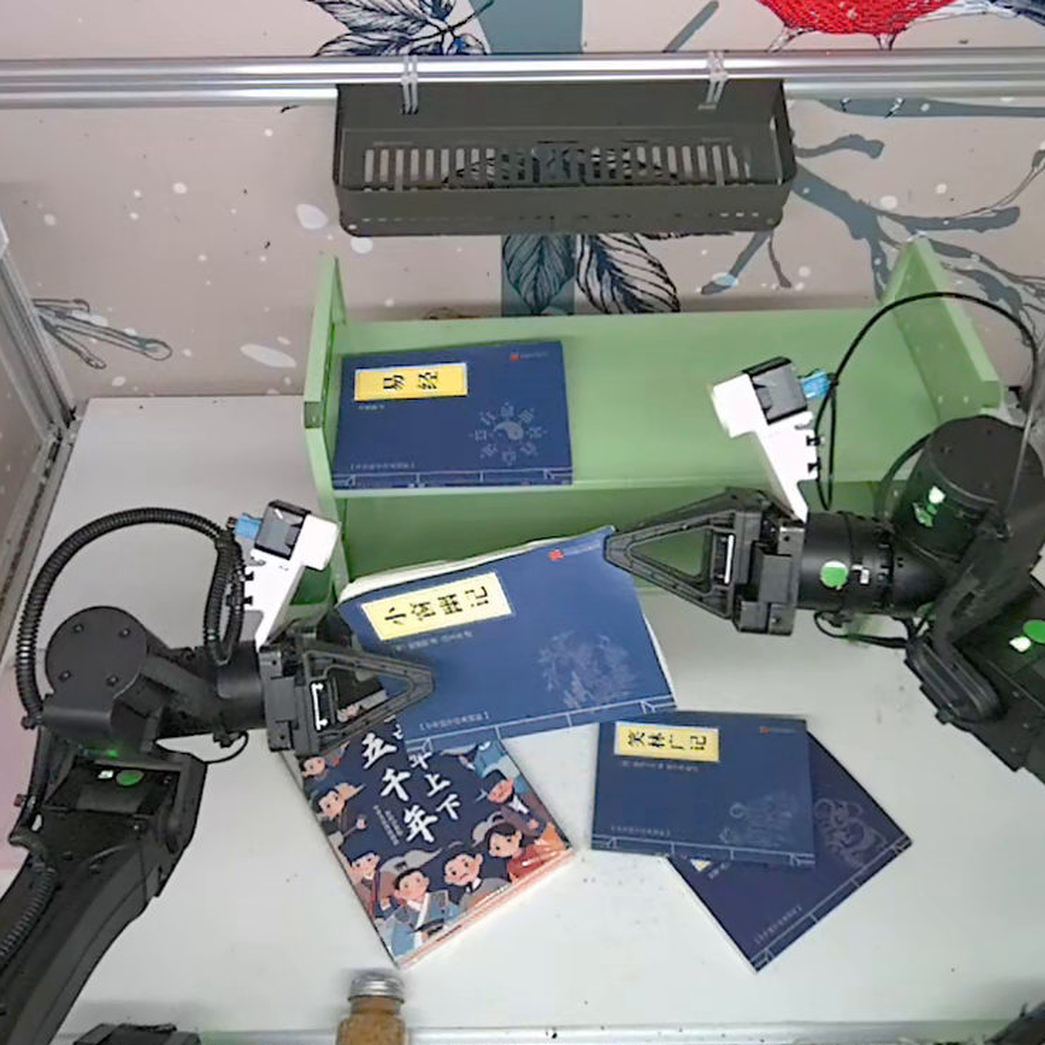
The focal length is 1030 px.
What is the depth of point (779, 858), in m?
0.86
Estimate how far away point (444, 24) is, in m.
0.94
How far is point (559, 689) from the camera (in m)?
0.64
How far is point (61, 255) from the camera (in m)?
1.11
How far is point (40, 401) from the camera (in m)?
1.22
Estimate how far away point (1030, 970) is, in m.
0.82
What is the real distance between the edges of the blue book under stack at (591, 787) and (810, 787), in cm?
18.9
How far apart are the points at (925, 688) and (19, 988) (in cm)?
47.4
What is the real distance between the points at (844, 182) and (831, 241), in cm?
7.5
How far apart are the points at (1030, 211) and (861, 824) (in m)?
0.65
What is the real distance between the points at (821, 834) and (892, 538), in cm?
41.0
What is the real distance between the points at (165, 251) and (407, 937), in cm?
73.5
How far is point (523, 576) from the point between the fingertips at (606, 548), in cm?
5.4
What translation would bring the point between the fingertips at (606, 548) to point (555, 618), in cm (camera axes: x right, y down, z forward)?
-2.9, 4.4, 1.8
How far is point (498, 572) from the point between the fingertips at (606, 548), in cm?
6.7
